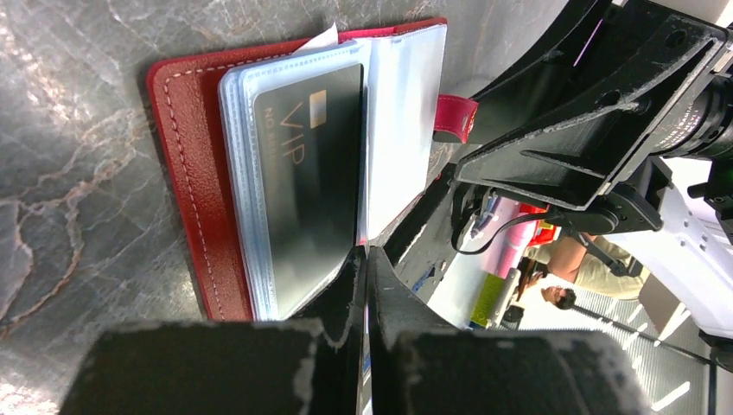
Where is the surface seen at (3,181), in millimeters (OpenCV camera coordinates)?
(-69, -5, 69)

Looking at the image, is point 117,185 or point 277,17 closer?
point 117,185

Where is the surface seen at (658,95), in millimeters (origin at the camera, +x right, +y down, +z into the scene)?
(139, -56, 181)

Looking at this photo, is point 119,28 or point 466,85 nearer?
point 119,28

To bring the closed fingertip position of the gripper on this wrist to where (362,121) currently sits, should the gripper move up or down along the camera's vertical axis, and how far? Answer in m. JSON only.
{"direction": "up", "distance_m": 0.054}

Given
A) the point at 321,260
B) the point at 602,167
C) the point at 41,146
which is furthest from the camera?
the point at 602,167

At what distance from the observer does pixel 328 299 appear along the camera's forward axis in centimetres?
9.2

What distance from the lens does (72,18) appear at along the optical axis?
2.73 inches

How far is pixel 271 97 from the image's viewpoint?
10.9 cm

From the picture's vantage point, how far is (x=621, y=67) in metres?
0.182

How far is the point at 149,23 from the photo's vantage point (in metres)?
0.081

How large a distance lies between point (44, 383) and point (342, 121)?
114 millimetres

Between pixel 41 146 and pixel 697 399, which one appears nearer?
pixel 41 146

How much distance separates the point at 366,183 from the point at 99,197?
0.348ft

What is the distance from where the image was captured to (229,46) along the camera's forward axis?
0.099 meters

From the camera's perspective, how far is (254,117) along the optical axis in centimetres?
10.5

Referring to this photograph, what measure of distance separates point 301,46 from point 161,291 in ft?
0.281

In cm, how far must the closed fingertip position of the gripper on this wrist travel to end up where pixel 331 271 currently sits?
3.4

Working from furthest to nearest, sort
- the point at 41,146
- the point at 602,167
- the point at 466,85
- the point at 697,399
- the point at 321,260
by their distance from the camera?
the point at 697,399, the point at 466,85, the point at 602,167, the point at 321,260, the point at 41,146

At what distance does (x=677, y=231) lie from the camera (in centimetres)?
33.0

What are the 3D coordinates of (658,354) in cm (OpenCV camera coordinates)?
(306.7, 155.5, 398.1)

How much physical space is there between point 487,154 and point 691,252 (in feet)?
0.899

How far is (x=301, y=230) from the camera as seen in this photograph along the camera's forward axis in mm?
144

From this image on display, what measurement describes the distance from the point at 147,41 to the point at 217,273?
0.070 meters

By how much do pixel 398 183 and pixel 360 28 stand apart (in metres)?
0.082

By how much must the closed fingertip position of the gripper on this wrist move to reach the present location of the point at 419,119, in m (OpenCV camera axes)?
(0.027, -0.065, 0.047)

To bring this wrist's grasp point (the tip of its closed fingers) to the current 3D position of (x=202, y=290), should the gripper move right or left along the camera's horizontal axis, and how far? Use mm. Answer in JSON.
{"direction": "left", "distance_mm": 52}
